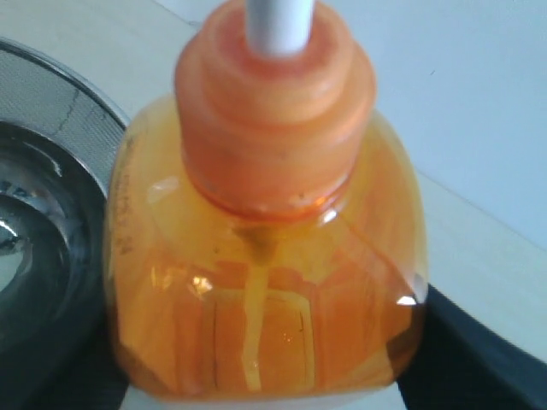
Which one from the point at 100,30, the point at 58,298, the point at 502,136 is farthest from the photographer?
the point at 502,136

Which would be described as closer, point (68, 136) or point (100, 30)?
point (68, 136)

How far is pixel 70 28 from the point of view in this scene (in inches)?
13.66

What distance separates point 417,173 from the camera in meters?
0.439

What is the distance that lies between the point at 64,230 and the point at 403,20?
0.308 meters

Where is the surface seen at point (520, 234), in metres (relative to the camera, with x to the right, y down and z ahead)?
(0.270, 0.052, 0.465)

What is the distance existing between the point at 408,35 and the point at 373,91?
2.25 inches

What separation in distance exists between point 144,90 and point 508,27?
29.6cm

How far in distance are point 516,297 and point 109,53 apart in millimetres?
432

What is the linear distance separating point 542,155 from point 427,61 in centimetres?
14.9

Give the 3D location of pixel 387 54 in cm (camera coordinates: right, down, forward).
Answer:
(10.6, -12.2, 39.0)

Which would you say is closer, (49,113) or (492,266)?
(49,113)

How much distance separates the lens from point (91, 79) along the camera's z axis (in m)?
0.331

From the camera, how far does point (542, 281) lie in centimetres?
43.8

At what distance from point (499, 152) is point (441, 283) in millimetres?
150

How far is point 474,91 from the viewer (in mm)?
386

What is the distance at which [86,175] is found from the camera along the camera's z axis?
227mm

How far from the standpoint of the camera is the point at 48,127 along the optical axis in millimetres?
227

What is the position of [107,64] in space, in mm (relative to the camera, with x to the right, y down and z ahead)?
(-134, -99, 344)

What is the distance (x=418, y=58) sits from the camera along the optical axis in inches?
15.02

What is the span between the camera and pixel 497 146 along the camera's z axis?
1.378ft

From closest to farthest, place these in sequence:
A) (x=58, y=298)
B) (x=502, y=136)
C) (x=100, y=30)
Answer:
(x=58, y=298)
(x=100, y=30)
(x=502, y=136)

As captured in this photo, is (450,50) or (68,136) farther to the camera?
(450,50)
